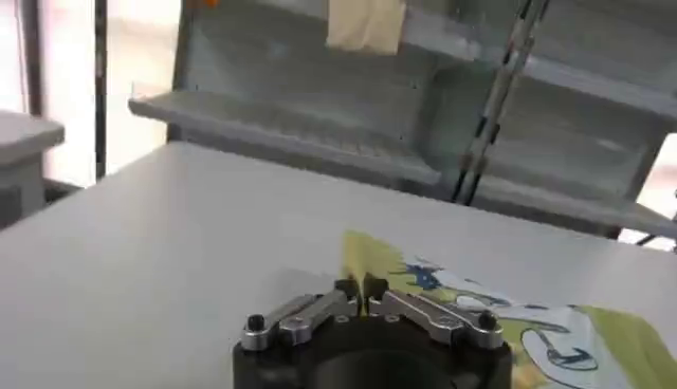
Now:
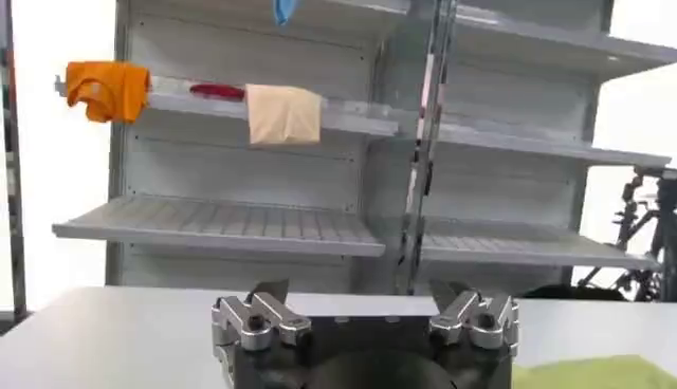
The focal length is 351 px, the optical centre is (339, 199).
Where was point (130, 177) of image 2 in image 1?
[194, 69]
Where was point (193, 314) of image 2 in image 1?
[283, 181]
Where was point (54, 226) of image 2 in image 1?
[129, 102]
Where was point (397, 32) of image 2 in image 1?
out of view
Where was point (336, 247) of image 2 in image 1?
[392, 168]
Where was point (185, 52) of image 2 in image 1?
out of view
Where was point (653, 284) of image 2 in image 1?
out of view
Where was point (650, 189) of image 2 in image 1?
out of view
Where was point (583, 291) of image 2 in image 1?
hidden
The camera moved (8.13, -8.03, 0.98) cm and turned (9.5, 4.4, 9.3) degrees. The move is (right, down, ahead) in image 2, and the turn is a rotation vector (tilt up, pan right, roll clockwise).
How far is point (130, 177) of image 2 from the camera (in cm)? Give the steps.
Match in image 1: (194, 69)
Lens distortion: small
With the camera's turn undone = (194, 69) rotated by (-9.5, -4.4, -9.3) degrees = (154, 155)
Disparity in x = 154 − 130 = 24 px
Pixels from centre = 154 − 339 = -185 px
Depth = (focal length × move right − pixels from centre × move ahead) / disparity = (351 × 8.13 − (-185) × 0.98) / 24 = (2853.63 − (-181.3)) / 24 = 3034.93 / 24 = 126.5 cm
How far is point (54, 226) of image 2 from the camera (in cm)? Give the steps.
Match in image 1: (129, 102)
Lens distortion: small
With the camera's turn undone = (129, 102) rotated by (-9.5, -4.4, -9.3) degrees = (88, 197)
Disparity in x = 88 − 54 = 34 px
Pixels from centre = 88 − 339 = -251 px
Depth = (focal length × move right − pixels from centre × move ahead) / disparity = (351 × 8.13 − (-251) × 0.98) / 34 = (2853.63 − (-245.98)) / 34 = 3099.61 / 34 = 91.2 cm
